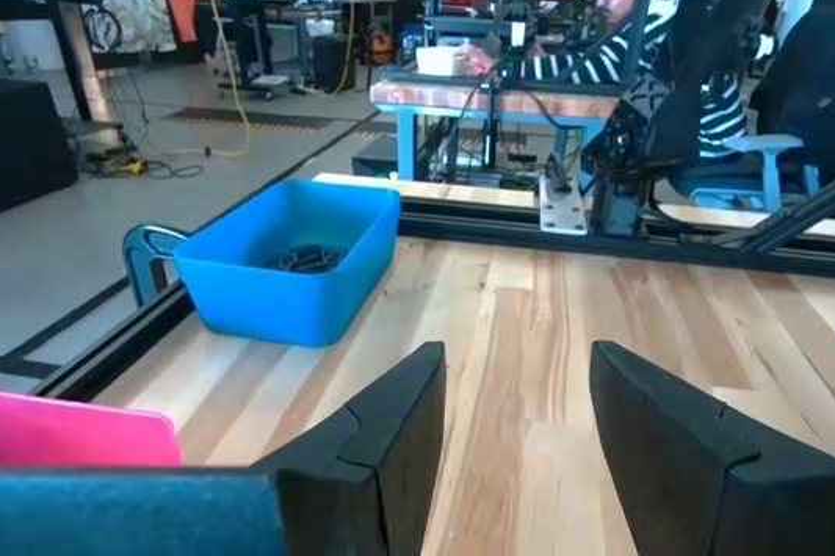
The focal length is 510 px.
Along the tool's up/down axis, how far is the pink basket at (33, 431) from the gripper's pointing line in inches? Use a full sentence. Measured in the wrist cam image, the pink basket at (33, 431)'s vertical distance from the end effector's aim line is 3.6 in down.
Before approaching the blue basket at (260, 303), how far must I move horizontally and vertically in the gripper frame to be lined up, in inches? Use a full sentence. Aligning the claw with the blue basket at (260, 303) in gripper coordinates takes 6.5 in left and 3.3 in down.
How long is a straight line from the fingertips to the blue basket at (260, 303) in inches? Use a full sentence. The separation between the fingertips and the blue basket at (260, 303) measures 11.9 in.
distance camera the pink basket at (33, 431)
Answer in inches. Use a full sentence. The image puts the pink basket at (33, 431) at a depth of 9.2 in.
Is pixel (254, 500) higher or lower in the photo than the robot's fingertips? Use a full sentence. Pixel (254, 500) is lower in the photo.
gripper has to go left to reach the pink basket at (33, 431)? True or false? True
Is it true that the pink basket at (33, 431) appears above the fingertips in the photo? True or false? False.
